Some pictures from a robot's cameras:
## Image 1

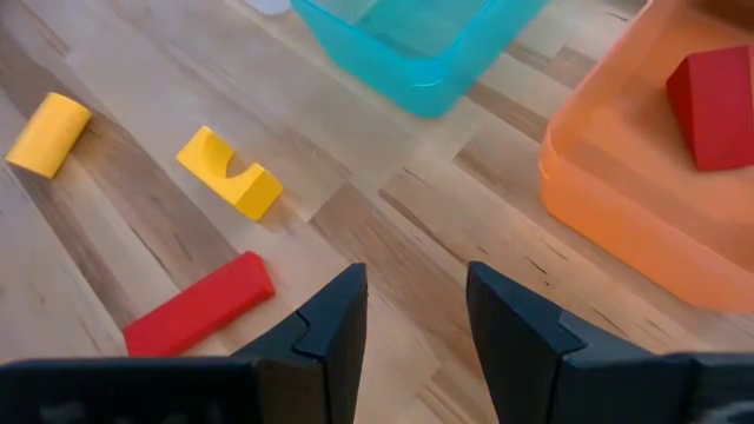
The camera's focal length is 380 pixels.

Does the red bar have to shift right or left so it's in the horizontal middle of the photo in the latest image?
right
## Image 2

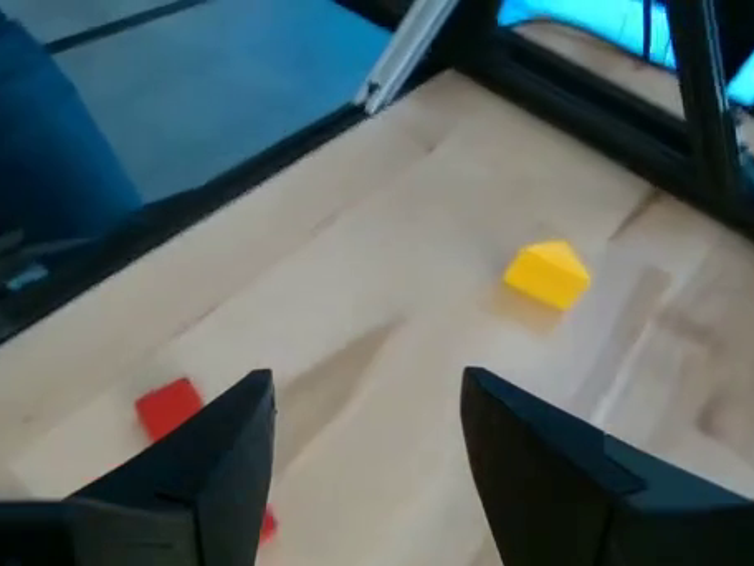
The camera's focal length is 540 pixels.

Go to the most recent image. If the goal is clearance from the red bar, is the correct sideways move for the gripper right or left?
right
